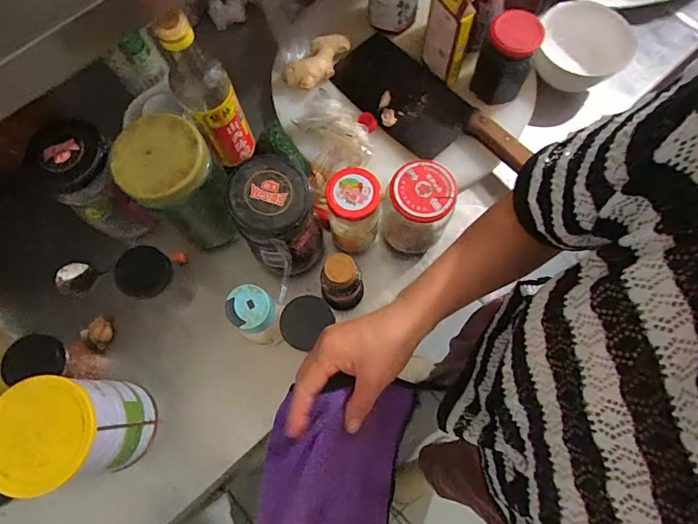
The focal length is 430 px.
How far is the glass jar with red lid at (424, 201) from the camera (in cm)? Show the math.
Endpoints: (419, 159), (419, 255)
True span ≈ 11.6 cm
Apparent span = 255 − 159 = 96 px
Depth = focal length × true span ÷ apparent span = 430 × 11.6 ÷ 96 = 52.0 cm
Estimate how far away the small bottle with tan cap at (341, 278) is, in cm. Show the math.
Endpoints: (341, 252), (341, 311)
True span ≈ 6.8 cm
Apparent span = 311 − 252 = 59 px
Depth = focal length × true span ÷ apparent span = 430 × 6.8 ÷ 59 = 49.6 cm
